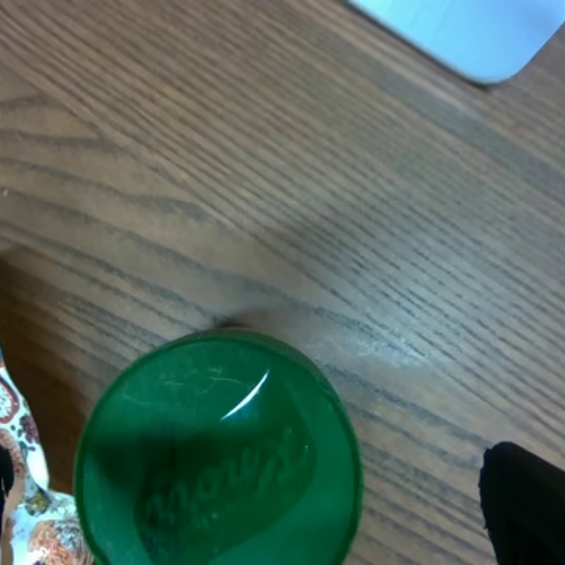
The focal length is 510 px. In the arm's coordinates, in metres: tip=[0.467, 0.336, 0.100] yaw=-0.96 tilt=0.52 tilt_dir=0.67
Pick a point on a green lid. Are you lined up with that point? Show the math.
Green lid: pixel (218, 481)
Where the gripper would land: (256, 446)
Error right in the picture ~ -0.009 m
Error up in the picture ~ -0.007 m
Picture right, in the arm's axes = (cos(yaw), sin(yaw)) = (cos(-0.96), sin(-0.96)) = (0.574, -0.819)
Picture up, in the arm's axes = (-sin(yaw), cos(yaw)) = (0.819, 0.574)
Move = error right * picture right + error up * picture up = -0.009 * (0.574, -0.819) + (-0.007) * (0.819, 0.574) = (-0.011, 0.003) m
Target = tip + move = (0.467, 0.336) + (-0.011, 0.003) = (0.456, 0.339) m
Distance to move = sqrt((-0.011)**2 + 0.003**2) = 0.011 m
Lined up (within 0.02 m)? 0.011 < 0.02, so yes
